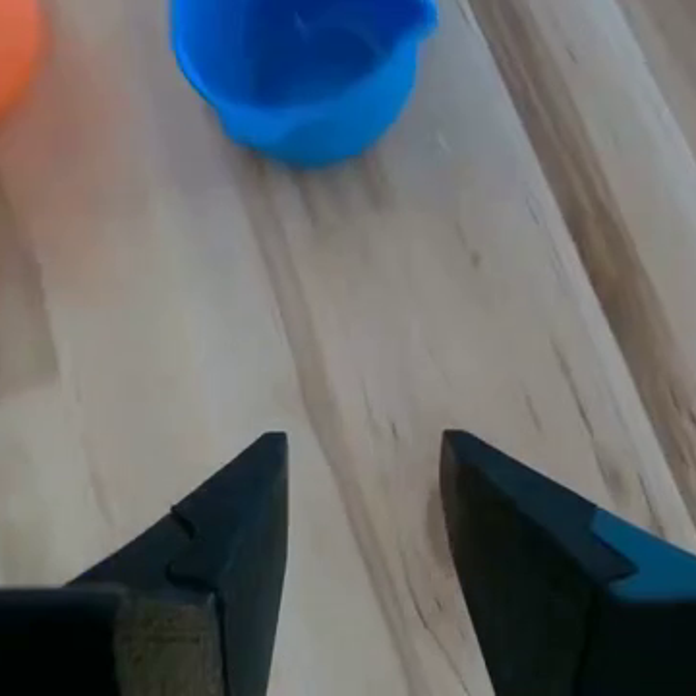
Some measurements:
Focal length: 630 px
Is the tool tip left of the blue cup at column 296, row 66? no
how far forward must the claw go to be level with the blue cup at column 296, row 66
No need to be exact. about 15 cm
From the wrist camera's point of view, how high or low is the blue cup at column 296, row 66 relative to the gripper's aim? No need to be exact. 7 cm up
